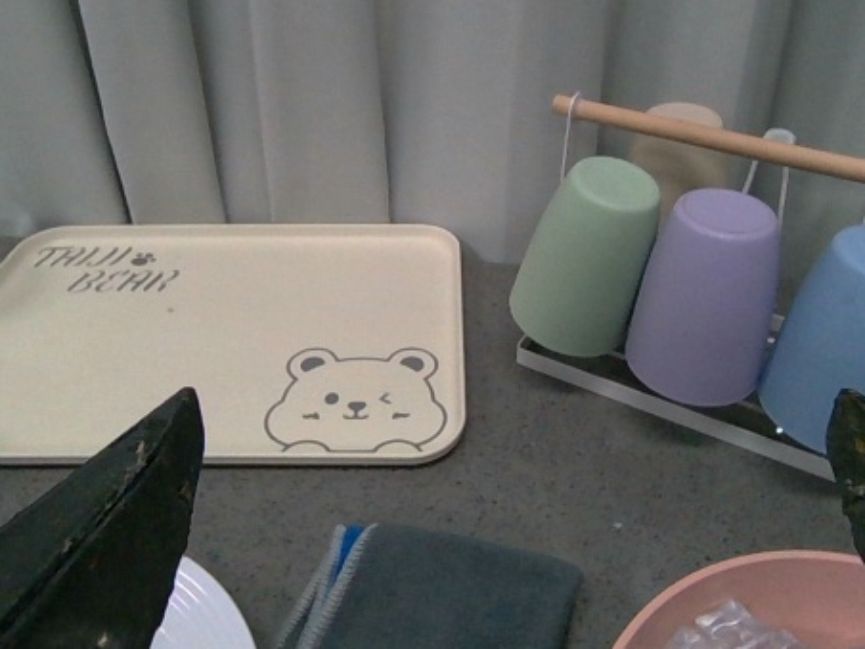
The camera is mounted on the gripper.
- distance left right from fingers to the cup rack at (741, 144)? (Unit: cm) Answer in a sentence.
- Measured left/right from the fingertips, the cup rack sits 18.5 cm right.
- How far away along the pointing direction is the cup rack from the gripper fingertips? (Unit: cm) Answer in a sentence.
- The gripper's remaining advance to be level with the cup rack is 37.4 cm.
